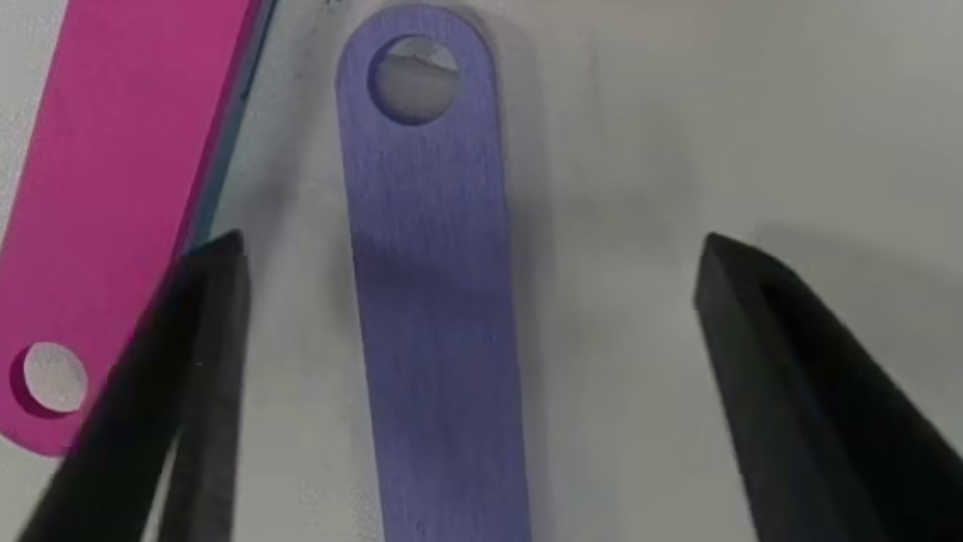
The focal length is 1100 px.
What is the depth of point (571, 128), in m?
0.131
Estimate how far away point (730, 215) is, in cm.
13.1
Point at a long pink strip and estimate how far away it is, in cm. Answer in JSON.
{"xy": [161, 79], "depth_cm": 12.3}
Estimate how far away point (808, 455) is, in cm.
8.8
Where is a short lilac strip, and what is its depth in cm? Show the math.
Location: (440, 369)
Endpoints: (365, 367), (518, 353)
Apparent size = √((518 - 365)² + (367 - 353)²) = 154 px
Physical size ≈ 1.9 cm
Distance = focal length × physical size / apparent size = 1100 × 1.9 / 154 = 13.6 cm
